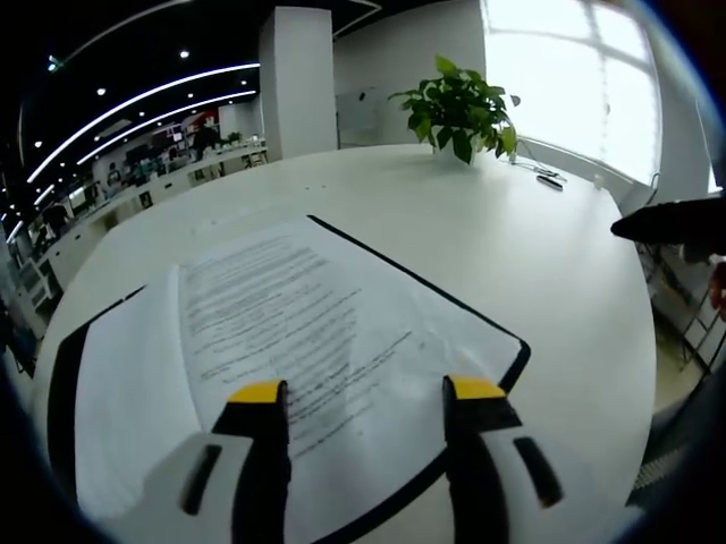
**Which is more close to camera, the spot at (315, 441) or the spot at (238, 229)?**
the spot at (315, 441)

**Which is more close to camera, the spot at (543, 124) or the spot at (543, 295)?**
the spot at (543, 295)

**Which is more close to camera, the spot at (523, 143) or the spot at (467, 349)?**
the spot at (467, 349)

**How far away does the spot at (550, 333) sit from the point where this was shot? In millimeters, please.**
145 mm

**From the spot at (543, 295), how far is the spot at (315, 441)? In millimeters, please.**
222 mm

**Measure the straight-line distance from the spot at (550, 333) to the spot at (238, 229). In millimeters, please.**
397 mm

